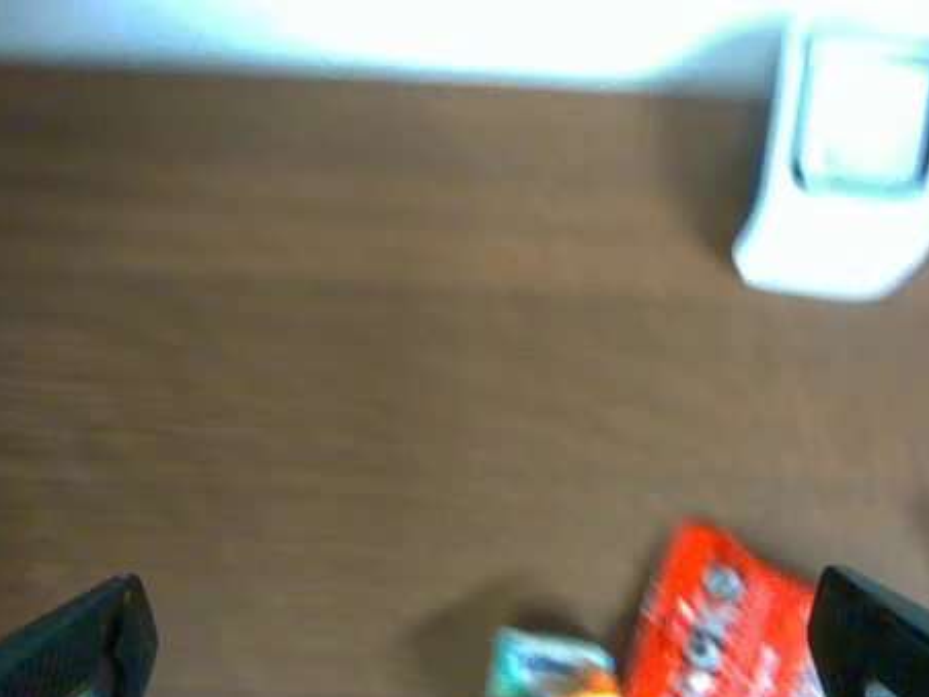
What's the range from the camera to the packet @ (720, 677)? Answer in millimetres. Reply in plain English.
Somewhere near 329mm.
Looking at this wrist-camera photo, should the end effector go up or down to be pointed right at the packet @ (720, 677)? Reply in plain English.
Down, toward the packet @ (720, 677).
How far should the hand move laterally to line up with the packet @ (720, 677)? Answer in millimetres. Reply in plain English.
116mm to the right, roughly.
